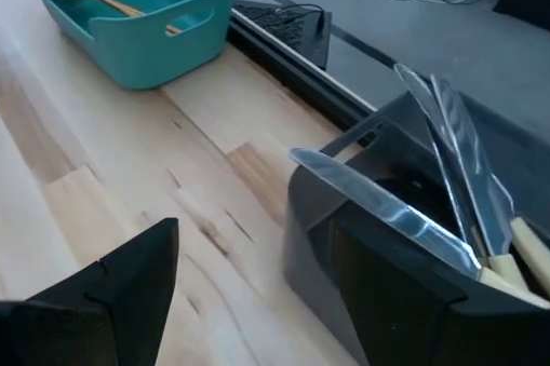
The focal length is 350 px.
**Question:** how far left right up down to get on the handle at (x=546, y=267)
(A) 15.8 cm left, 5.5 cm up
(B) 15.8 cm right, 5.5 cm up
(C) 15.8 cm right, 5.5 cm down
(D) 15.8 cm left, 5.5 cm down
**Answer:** (C)

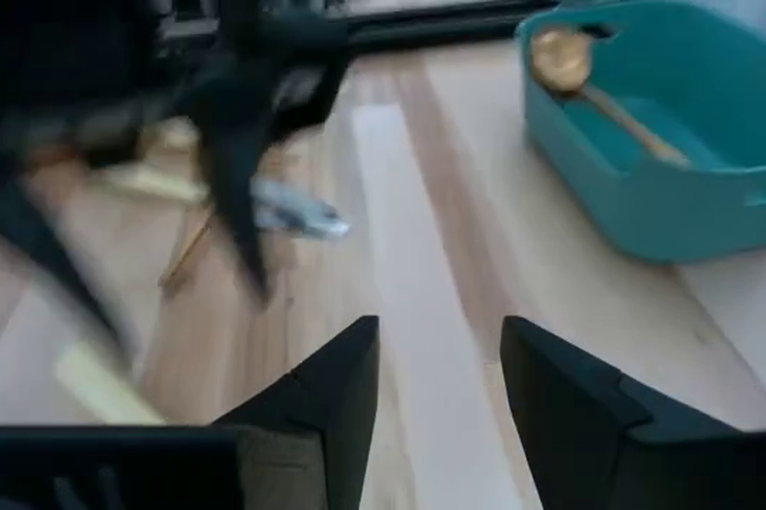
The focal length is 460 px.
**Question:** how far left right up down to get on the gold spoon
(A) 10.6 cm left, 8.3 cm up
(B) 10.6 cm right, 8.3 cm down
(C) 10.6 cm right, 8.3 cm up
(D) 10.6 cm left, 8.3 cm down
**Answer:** (C)

